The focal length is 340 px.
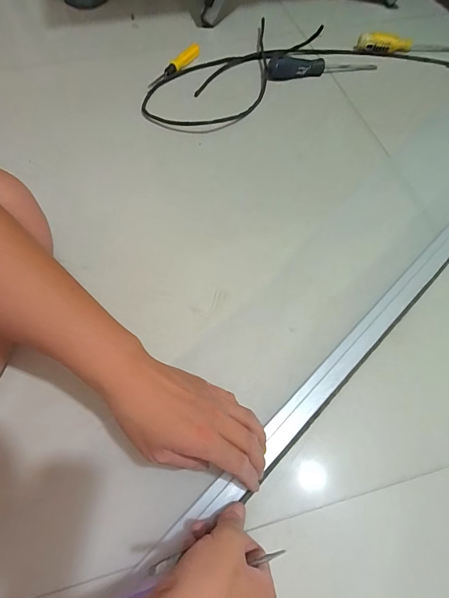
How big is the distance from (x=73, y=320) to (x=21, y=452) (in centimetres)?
16.5

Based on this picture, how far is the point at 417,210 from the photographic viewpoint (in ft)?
1.575

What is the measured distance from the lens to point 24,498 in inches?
11.77

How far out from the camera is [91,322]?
259 mm

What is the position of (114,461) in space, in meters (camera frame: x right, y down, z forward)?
(-0.106, 0.157, 0.318)

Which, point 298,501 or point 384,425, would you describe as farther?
point 384,425

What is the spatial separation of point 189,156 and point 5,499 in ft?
1.692

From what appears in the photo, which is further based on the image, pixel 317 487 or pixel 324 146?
pixel 324 146

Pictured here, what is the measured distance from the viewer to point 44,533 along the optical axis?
0.289m

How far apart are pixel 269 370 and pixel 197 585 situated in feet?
0.656

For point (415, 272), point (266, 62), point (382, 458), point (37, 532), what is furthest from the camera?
point (266, 62)

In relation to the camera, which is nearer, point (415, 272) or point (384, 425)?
point (384, 425)

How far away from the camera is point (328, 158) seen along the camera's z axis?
0.509 m

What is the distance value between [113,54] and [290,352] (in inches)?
27.33

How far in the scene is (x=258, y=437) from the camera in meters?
0.292

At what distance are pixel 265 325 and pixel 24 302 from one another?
247mm

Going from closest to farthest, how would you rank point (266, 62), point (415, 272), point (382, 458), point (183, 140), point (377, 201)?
point (382, 458) → point (415, 272) → point (377, 201) → point (183, 140) → point (266, 62)

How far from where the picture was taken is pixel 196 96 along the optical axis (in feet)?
1.953

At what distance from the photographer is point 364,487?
31.7 cm

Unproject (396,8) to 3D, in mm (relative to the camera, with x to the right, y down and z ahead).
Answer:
(362, -611, 740)

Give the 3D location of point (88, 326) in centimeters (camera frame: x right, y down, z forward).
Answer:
(-10.5, 2.1, 25.7)

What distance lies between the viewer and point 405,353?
0.388m

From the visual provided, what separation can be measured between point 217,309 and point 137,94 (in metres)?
0.467
